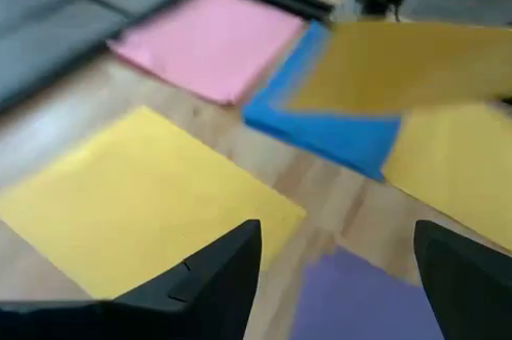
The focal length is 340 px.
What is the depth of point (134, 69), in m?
0.559
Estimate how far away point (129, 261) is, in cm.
37.6
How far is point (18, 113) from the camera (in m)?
0.469
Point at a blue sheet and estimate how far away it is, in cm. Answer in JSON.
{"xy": [350, 140], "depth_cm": 54.4}
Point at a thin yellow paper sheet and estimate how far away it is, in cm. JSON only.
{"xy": [142, 195], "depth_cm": 42.7}
